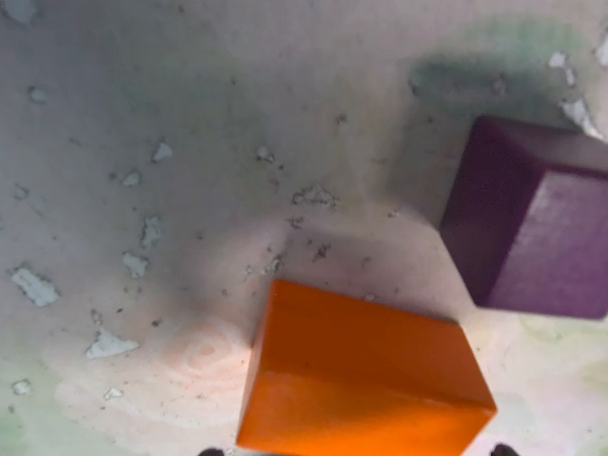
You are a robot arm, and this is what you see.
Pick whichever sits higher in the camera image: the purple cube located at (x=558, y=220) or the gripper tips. the purple cube located at (x=558, y=220)
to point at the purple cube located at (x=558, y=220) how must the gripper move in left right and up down right: 3.4 centimeters; up: 6.1 centimeters
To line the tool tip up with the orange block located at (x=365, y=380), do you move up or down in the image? up
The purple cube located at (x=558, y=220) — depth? about 6.3 centimeters
